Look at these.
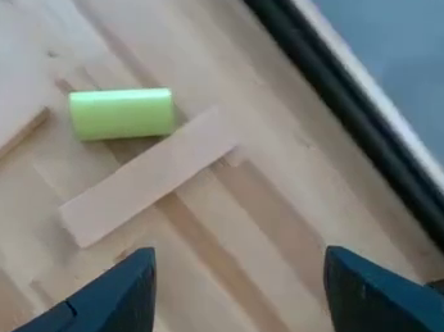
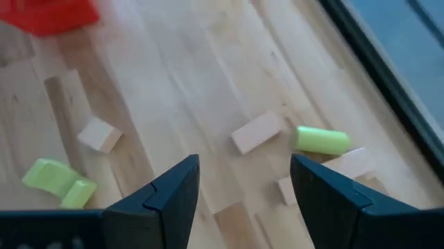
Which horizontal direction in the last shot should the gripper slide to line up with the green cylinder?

Right.

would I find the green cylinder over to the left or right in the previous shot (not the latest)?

Left.

